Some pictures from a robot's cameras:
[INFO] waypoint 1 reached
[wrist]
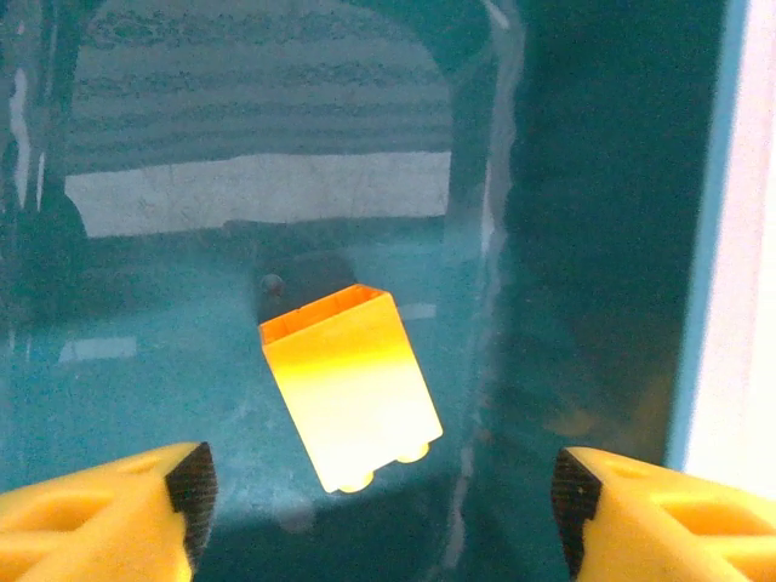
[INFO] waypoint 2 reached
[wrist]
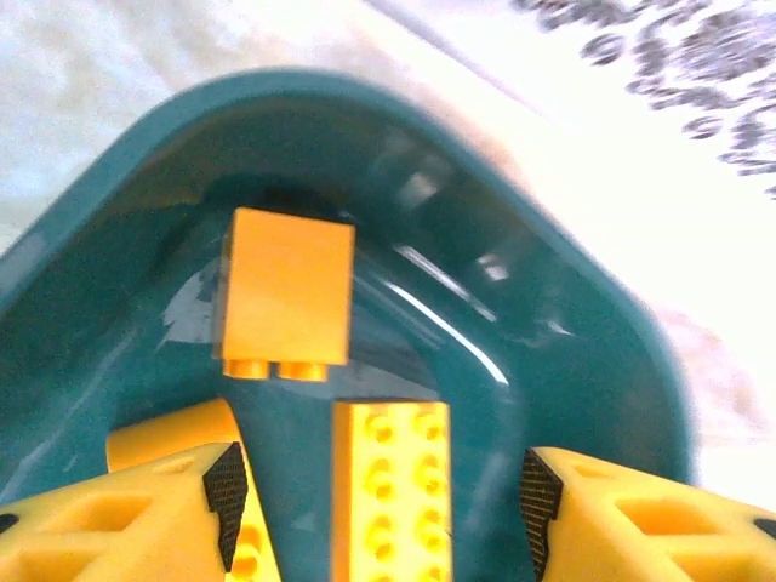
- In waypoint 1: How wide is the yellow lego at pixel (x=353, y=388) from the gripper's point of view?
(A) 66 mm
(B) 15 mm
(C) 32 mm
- C
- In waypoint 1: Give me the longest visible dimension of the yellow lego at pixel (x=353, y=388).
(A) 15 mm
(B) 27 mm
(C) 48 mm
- C
